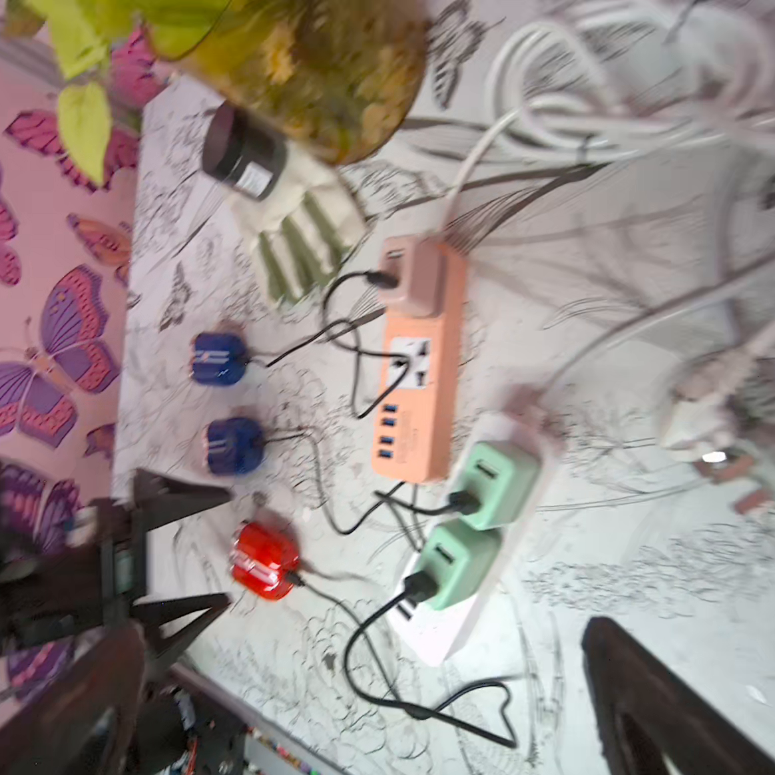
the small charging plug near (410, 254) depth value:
11 inches
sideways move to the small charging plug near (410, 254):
right by 1 inch
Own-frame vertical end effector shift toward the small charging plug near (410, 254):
up
